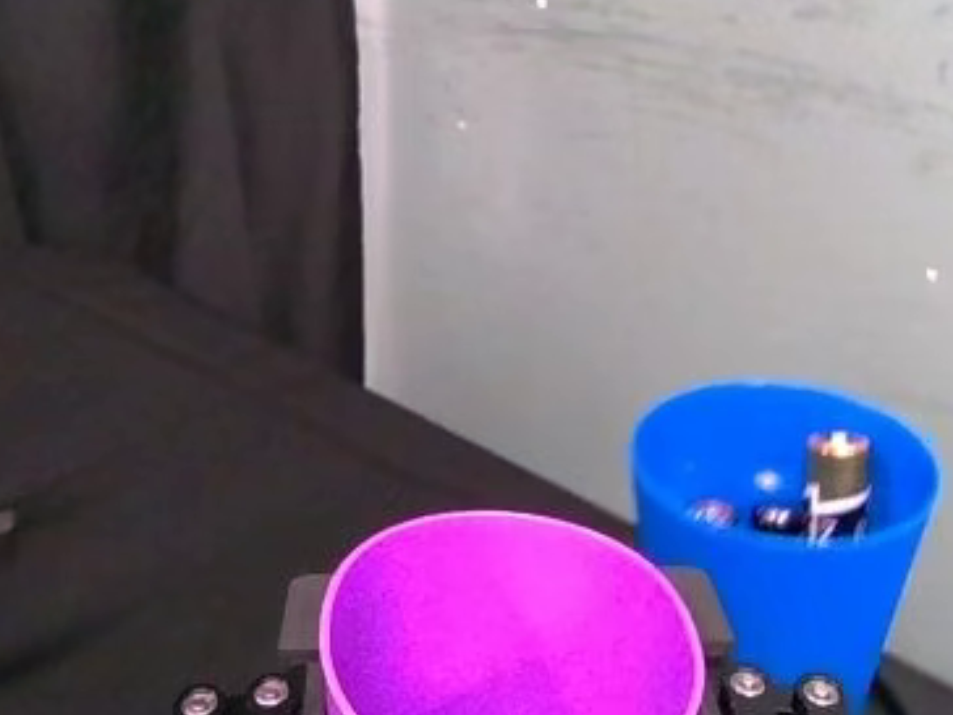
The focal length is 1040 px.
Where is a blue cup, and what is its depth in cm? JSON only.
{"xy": [810, 608], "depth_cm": 19.8}
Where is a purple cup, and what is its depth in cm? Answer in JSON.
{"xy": [514, 661], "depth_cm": 16.5}
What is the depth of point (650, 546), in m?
0.217
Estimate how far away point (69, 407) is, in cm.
60.5
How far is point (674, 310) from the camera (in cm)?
81.2
